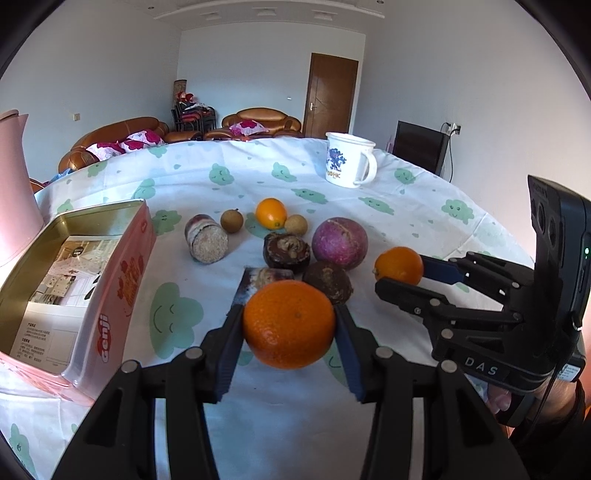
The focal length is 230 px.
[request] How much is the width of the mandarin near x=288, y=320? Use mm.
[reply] 43 millimeters
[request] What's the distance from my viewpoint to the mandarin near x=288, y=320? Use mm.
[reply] 96 millimeters
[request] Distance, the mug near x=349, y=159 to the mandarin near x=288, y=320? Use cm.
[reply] 36.0 centimeters
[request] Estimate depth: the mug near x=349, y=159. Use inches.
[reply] 14.8 inches
